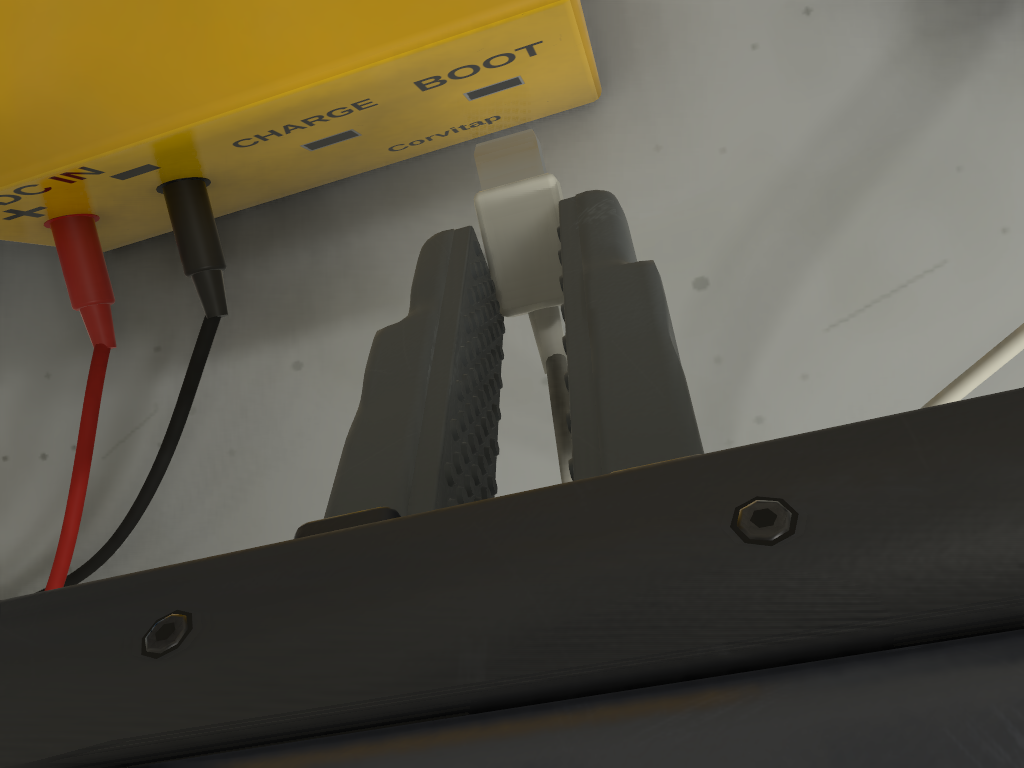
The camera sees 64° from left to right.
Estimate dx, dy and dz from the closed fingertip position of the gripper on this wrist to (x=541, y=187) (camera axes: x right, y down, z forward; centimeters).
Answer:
(0.2, -1.2, -0.4)

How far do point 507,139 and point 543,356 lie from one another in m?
0.041

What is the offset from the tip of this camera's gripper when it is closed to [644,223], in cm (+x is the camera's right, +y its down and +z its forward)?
(3.5, -2.3, 8.5)

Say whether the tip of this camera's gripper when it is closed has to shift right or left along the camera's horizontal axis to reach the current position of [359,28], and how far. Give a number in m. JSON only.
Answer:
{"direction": "left", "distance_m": 0.035}

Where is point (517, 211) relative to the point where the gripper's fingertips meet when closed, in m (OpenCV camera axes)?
(-0.002, -0.008, -0.003)

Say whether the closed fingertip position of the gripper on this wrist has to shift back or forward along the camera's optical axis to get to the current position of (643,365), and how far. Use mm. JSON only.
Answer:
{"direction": "back", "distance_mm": 54}

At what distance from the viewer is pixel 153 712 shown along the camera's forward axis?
0.211 feet

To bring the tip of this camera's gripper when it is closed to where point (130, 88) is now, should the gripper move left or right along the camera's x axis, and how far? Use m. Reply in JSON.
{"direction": "left", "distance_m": 0.086}

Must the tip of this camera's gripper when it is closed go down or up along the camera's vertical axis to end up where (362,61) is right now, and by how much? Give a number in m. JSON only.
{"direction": "up", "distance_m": 0.043}

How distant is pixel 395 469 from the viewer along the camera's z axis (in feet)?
0.324

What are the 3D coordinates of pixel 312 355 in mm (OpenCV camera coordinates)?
(-63, -9, 261)

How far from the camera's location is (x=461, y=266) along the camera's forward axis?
0.138 metres

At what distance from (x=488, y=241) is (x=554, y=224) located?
1.3 cm

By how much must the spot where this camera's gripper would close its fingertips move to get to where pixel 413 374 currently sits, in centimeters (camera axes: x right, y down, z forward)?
(-1.7, 2.2, -4.0)

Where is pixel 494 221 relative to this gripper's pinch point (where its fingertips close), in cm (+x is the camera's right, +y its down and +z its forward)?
(-0.7, -0.7, -0.2)

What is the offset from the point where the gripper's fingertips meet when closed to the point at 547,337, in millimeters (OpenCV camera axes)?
(3, 15, -1)

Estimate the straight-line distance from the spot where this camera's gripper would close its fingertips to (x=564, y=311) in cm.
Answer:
3.9

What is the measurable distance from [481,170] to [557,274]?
0.080 ft

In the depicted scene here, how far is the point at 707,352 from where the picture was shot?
23.9cm

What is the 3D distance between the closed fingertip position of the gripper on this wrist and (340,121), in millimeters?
76
